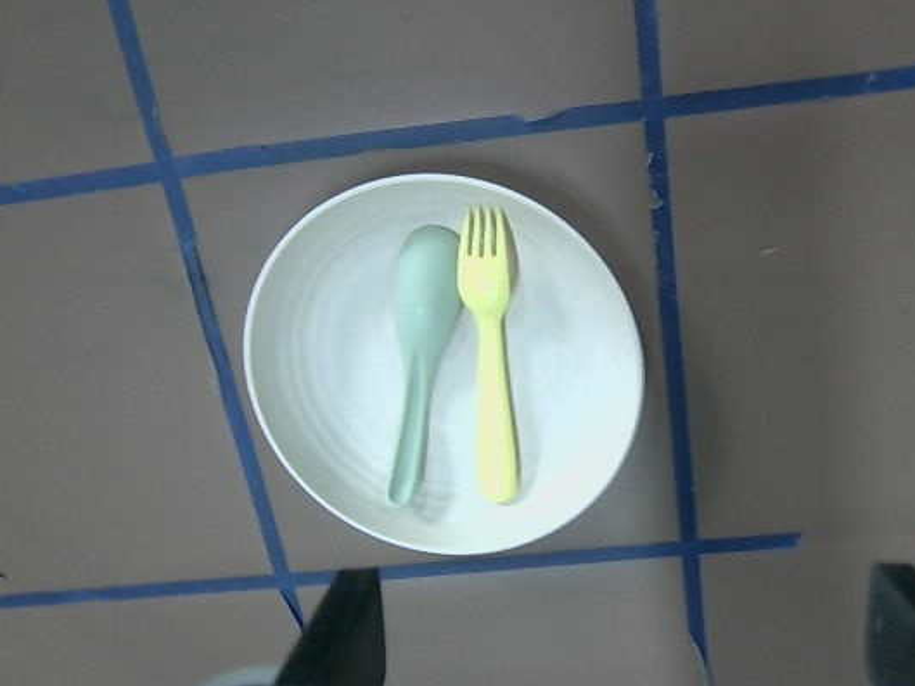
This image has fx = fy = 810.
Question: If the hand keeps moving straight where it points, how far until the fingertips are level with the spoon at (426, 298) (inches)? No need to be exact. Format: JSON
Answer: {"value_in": 10}

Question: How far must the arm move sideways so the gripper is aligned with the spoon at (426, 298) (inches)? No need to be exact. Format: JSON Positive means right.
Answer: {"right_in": -3}

